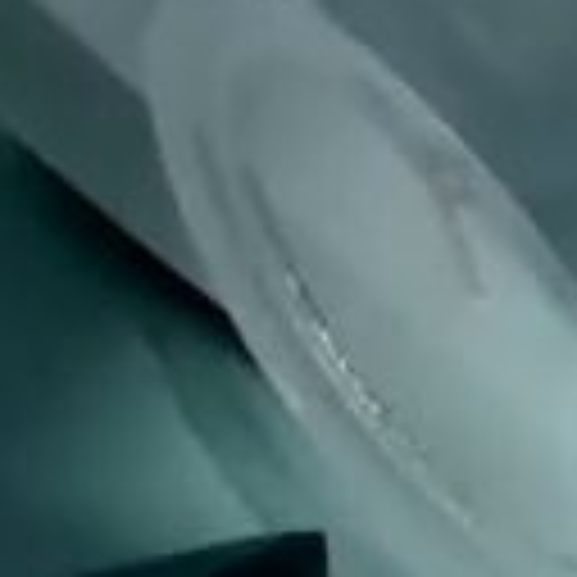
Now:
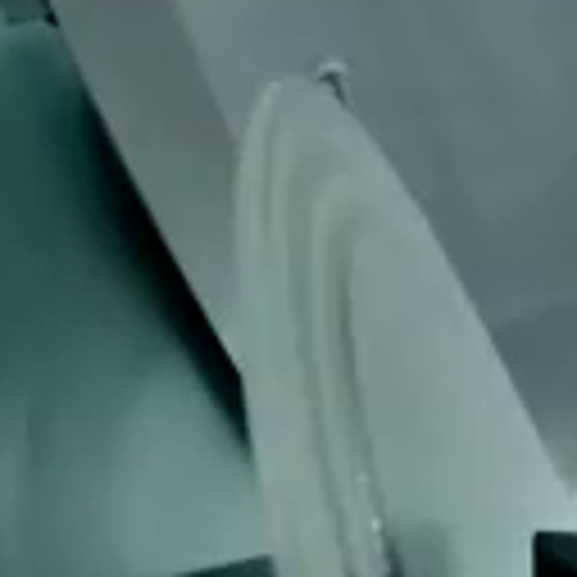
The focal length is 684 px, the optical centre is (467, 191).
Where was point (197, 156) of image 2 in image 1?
[142, 149]
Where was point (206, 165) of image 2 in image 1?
[155, 155]
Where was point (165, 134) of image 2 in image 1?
[99, 138]
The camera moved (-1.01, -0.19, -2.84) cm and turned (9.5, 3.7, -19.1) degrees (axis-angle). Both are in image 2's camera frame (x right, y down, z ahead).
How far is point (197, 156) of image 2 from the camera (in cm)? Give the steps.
Same point in image 1: (142, 149)
Lens distortion: too large to triangulate
Depth by eye ≈ 17.8 cm
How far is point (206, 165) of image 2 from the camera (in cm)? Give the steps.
Same point in image 1: (155, 155)
Lens distortion: too large to triangulate
Depth by eye ≈ 17.9 cm
